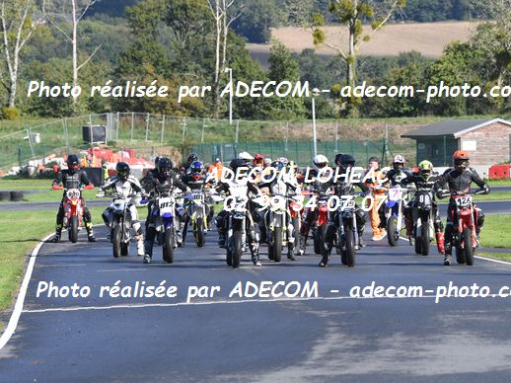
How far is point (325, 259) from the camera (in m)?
65.430
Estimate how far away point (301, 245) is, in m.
74.530
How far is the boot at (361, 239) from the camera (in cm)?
6750.0
